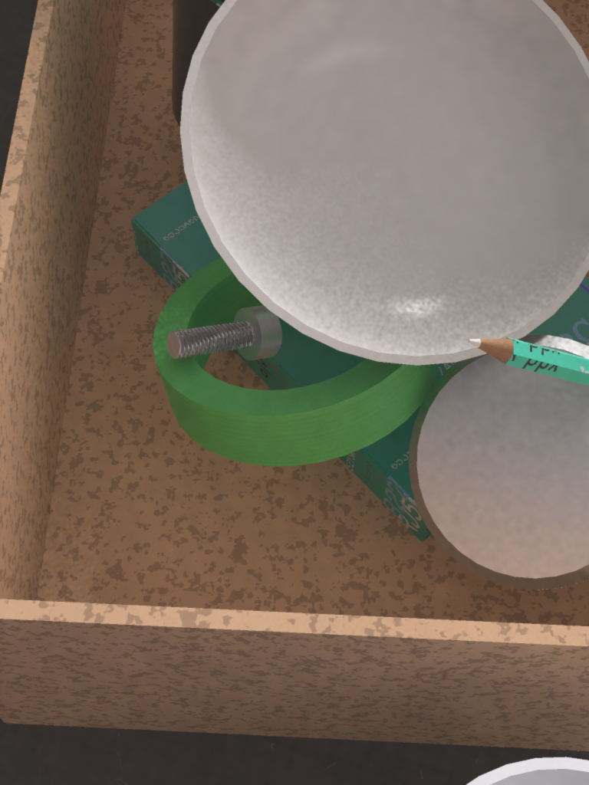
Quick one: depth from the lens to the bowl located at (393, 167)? 449 mm
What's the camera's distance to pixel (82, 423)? 501 mm
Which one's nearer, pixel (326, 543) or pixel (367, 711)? pixel (367, 711)
